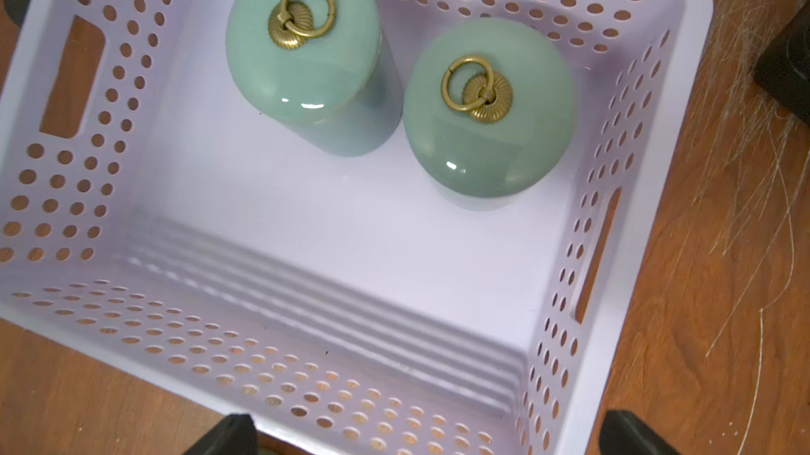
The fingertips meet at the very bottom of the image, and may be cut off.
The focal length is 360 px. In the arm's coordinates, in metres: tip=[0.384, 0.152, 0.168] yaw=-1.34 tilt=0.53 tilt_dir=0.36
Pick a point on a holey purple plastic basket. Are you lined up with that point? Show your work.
Holey purple plastic basket: pixel (699, 10)
Spot straight below the gripper: (452, 324)
Offset right in the picture: about 0.111 m
Offset up in the picture: about 0.145 m
Picture right, in the arm's axes = (cos(yaw), sin(yaw)) = (cos(-1.34), sin(-1.34)) = (0.229, -0.973)
Picture up, in the arm's axes = (-sin(yaw), cos(yaw)) = (0.973, 0.229)
Move = offset right * picture right + offset up * picture up = 0.111 * (0.229, -0.973) + 0.145 * (0.973, 0.229) = (0.167, -0.075) m
New position = tip + move = (0.384, 0.152) + (0.167, -0.075) = (0.551, 0.077) m
Distance to move = sqrt(0.167^2 + (-0.075)^2) = 0.183 m
Lined up (within 0.02 m)? 0.183 >= 0.02, so no
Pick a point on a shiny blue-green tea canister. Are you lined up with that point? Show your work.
Shiny blue-green tea canister: pixel (301, 39)
Spot straight below the gripper: (452, 324)
Offset right in the picture: about -0.066 m
Offset up in the picture: about 0.135 m
Picture right, in the arm's axes = (cos(yaw), sin(yaw)) = (cos(-1.34), sin(-1.34)) = (0.229, -0.973)
Picture up, in the arm's axes = (-sin(yaw), cos(yaw)) = (0.973, 0.229)
Move = offset right * picture right + offset up * picture up = -0.066 * (0.229, -0.973) + 0.135 * (0.973, 0.229) = (0.116, 0.095) m
New position = tip + move = (0.384, 0.152) + (0.116, 0.095) = (0.500, 0.247) m
Distance to move = sqrt(0.116^2 + 0.095^2) = 0.150 m
Lined up (within 0.02 m)? 0.150 >= 0.02, so no
